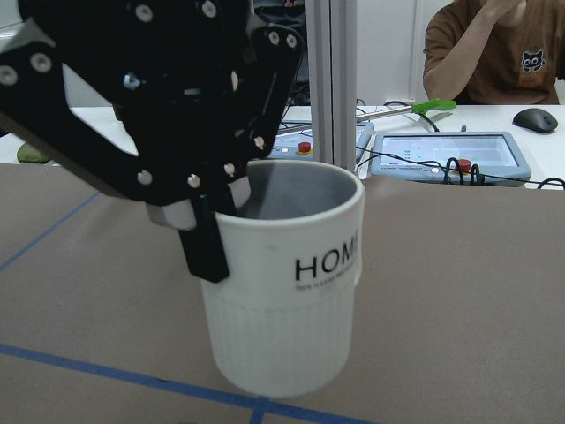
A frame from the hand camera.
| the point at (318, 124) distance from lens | 0.591 m |
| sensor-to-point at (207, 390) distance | 0.353 m |
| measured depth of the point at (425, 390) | 0.335 m |
